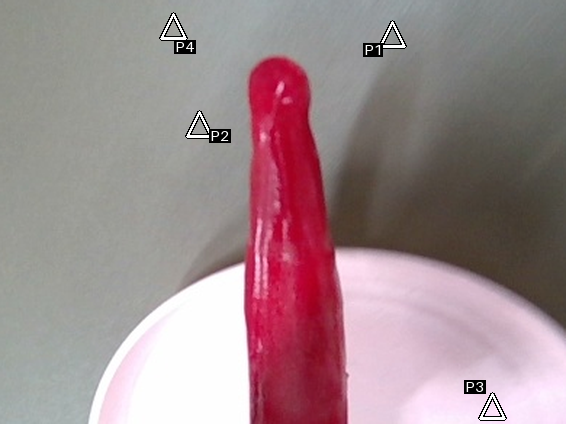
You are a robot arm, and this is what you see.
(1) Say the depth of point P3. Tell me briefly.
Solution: Maybe 19.0cm.
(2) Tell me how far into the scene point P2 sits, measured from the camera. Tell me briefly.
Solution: Its depth is about 19.3cm.
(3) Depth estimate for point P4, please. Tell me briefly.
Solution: Somewhere near 18.6cm.
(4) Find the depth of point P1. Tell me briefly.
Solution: Somewhere near 17.2cm.
